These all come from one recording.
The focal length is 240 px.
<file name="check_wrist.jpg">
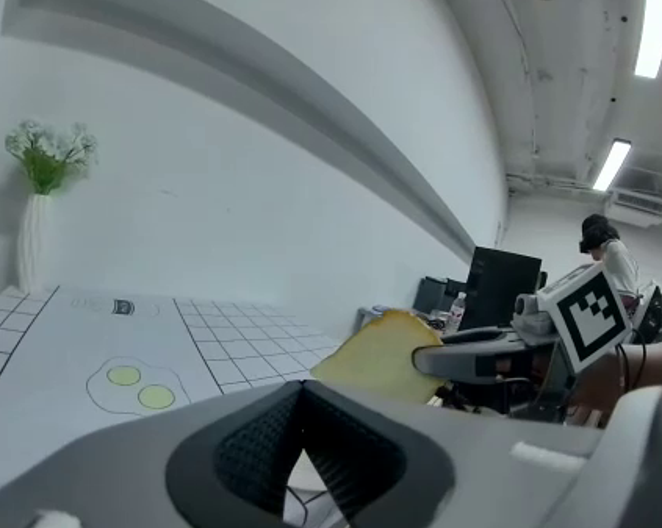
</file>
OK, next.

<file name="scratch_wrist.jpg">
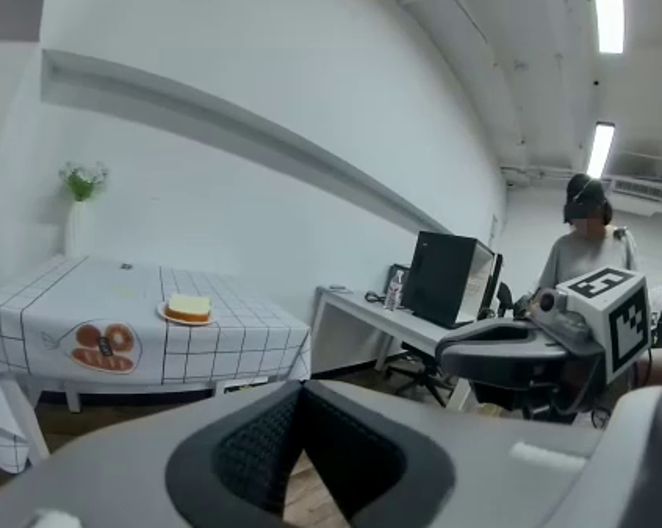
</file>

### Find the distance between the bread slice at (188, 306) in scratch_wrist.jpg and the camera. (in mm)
The z-distance from the camera to the bread slice at (188, 306) in scratch_wrist.jpg is 471 mm.

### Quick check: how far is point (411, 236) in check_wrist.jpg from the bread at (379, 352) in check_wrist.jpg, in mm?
Measured point to point, point (411, 236) in check_wrist.jpg and the bread at (379, 352) in check_wrist.jpg are 1242 mm apart.

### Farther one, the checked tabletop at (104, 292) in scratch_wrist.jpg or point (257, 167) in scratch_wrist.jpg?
Measured from the camera, the farther of the checked tabletop at (104, 292) in scratch_wrist.jpg and point (257, 167) in scratch_wrist.jpg is point (257, 167) in scratch_wrist.jpg.

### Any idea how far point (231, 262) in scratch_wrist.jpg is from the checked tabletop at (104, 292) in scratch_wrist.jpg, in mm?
The checked tabletop at (104, 292) in scratch_wrist.jpg lies at a distance from point (231, 262) in scratch_wrist.jpg of about 539 mm.

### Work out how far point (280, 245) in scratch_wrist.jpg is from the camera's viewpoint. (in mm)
The range from the camera to point (280, 245) in scratch_wrist.jpg is 1092 mm.

